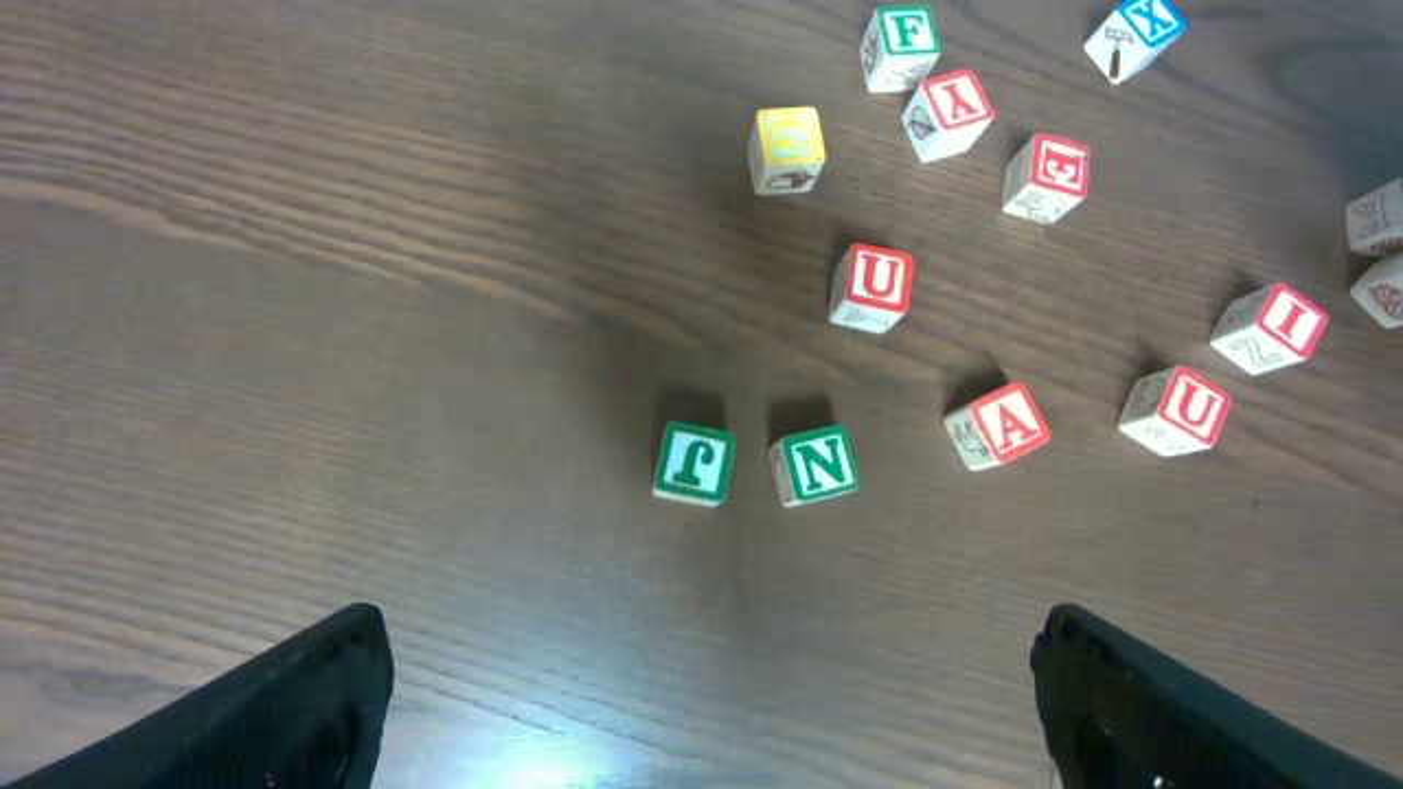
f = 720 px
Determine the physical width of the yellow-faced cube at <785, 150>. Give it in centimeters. around 3.6 centimeters
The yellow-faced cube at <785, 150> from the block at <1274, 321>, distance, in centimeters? around 25.3 centimeters
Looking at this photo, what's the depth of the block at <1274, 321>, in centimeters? around 34.4 centimeters
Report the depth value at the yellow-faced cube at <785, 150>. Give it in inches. around 13.5 inches
